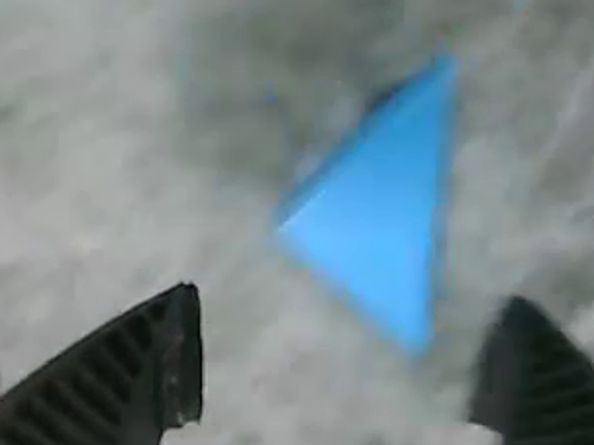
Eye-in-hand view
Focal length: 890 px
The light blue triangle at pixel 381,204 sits 13.2 centimetres from the camera.
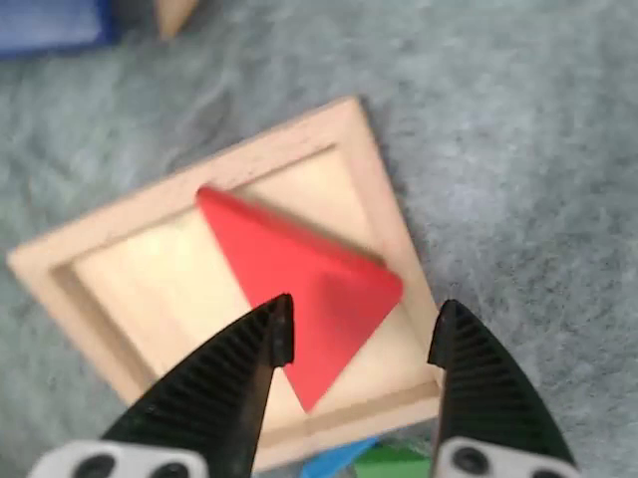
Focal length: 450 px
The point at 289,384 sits 18.4 centimetres from the camera.
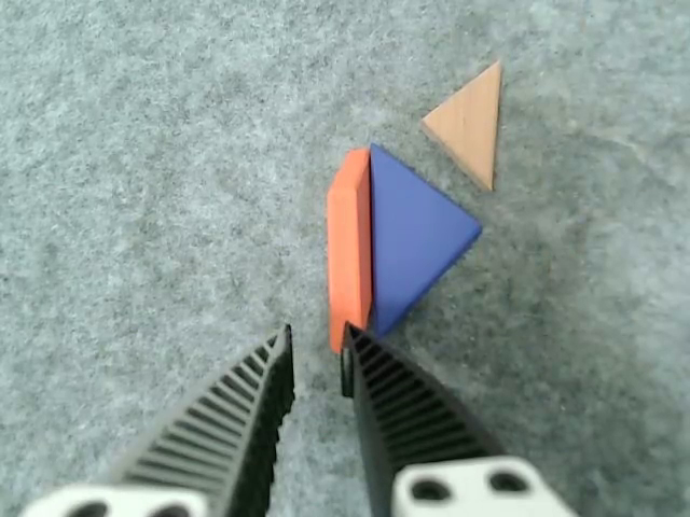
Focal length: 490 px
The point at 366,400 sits 10.0 centimetres from the camera.
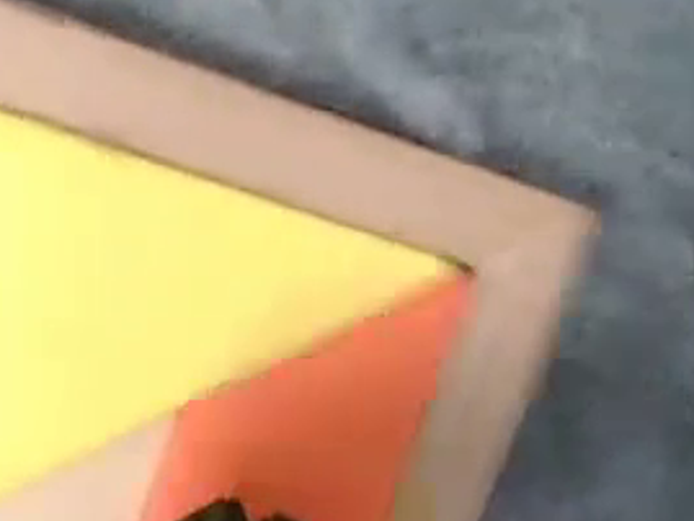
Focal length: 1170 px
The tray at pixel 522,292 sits 13.3 centimetres from the camera.
